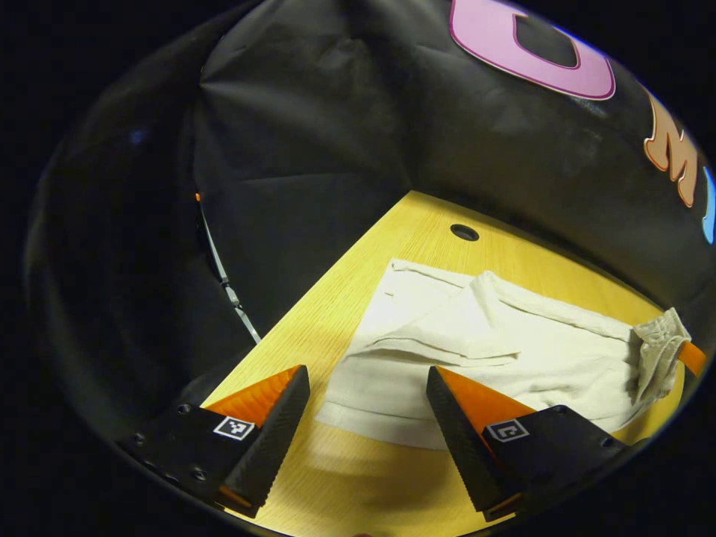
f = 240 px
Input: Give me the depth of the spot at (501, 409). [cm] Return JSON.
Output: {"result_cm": 7.2}
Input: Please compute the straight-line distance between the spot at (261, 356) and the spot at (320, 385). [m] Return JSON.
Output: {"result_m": 0.050}
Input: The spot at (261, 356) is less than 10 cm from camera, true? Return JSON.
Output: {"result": false}
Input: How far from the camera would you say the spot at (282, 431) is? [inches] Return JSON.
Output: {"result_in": 3.1}
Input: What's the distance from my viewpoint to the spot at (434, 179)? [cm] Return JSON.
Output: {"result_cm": 40.4}
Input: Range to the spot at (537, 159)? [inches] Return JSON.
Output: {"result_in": 10.4}
